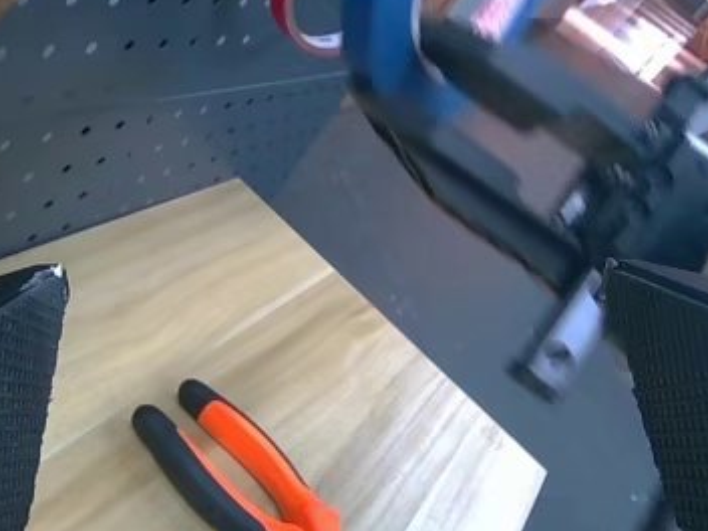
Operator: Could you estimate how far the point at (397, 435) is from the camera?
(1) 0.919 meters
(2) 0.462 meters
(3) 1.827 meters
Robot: 2
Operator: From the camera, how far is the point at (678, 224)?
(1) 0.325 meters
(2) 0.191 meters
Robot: 2
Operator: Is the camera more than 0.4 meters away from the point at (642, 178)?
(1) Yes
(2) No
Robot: 2
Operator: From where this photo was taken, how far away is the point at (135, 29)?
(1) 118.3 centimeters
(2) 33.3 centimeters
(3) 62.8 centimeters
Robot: 2
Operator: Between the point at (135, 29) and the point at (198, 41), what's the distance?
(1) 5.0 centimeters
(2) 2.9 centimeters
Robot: 1
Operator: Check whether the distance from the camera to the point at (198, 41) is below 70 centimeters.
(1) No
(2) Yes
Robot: 2
